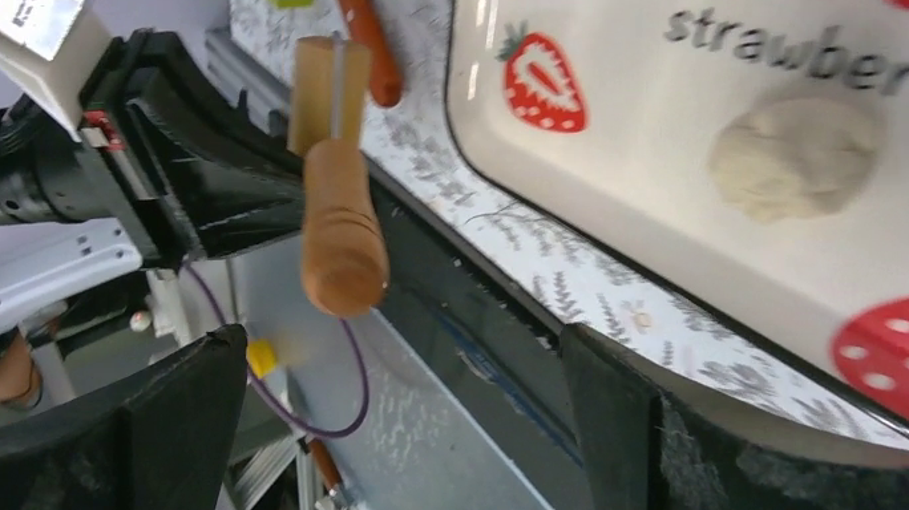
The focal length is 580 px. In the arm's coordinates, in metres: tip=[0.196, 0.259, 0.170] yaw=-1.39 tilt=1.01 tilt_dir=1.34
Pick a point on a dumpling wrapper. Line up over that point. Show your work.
Dumpling wrapper: pixel (795, 156)
Where the gripper would land: (743, 185)
Gap right in the picture: about 0.025 m
Gap up in the picture: about 0.026 m
Picture right, in the arm's axes = (cos(yaw), sin(yaw)) = (cos(-1.39), sin(-1.39)) = (0.180, -0.984)
Picture up, in the arm's axes = (-sin(yaw), cos(yaw)) = (0.984, 0.180)
Move = gap right * picture right + gap up * picture up = 0.025 * (0.180, -0.984) + 0.026 * (0.984, 0.180) = (0.030, -0.020) m
Goal = tip + move = (0.196, 0.259) + (0.030, -0.020) = (0.226, 0.239) m
Distance to move = sqrt(0.030^2 + (-0.020)^2) = 0.036 m
Lined up to begin with (within 0.02 m)? 0.036 >= 0.02, so no
